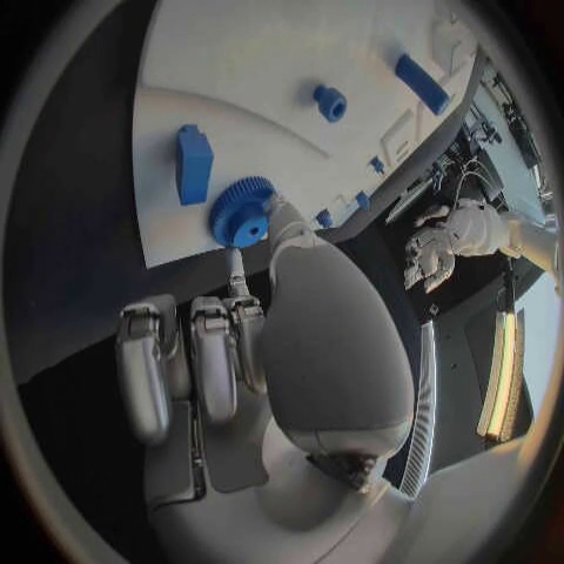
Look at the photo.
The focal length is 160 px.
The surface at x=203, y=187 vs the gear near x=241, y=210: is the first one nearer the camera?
yes
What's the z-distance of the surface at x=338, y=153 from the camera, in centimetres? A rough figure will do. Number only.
13
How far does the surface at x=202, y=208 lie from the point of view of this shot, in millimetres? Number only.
104
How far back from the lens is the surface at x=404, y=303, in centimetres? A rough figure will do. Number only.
174
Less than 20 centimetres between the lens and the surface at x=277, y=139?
yes
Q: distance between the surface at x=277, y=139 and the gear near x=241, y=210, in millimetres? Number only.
49
